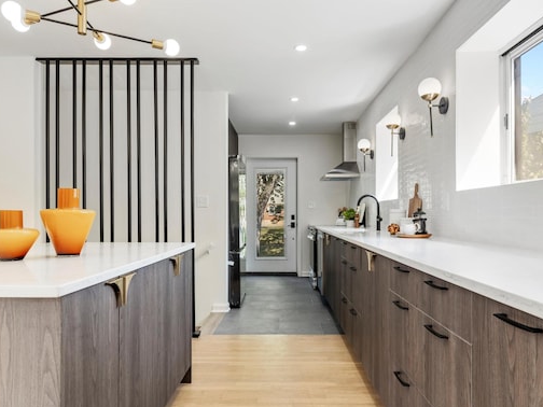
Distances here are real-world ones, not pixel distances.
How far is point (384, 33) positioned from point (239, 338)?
8.81 ft

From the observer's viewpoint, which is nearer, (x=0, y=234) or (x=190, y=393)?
(x=0, y=234)

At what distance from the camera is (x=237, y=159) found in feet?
15.4

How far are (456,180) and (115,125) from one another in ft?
11.5

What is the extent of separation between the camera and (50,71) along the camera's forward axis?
3844mm

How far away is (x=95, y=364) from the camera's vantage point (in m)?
1.20

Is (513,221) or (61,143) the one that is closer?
(513,221)

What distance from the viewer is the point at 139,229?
3.58 m

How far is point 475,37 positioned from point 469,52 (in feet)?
0.71

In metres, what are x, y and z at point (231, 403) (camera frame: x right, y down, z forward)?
(-0.23, 1.12, 2.25)

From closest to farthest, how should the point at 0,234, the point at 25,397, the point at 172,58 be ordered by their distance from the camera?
the point at 25,397
the point at 0,234
the point at 172,58

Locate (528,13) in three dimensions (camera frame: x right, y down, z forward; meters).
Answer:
(1.33, -0.98, 2.13)

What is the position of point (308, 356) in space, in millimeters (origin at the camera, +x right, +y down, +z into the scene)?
(274, 1136, 2975)

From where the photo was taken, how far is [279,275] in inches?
276

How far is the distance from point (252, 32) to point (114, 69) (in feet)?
5.54

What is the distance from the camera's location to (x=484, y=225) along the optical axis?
2323mm

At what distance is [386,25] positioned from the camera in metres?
2.90

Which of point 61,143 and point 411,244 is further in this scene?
point 61,143

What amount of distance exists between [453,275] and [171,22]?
259cm

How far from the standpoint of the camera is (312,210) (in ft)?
22.7

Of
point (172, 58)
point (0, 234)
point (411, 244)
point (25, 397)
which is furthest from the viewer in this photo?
point (172, 58)

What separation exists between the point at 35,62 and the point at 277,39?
2.22 meters

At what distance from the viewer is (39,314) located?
1.01m
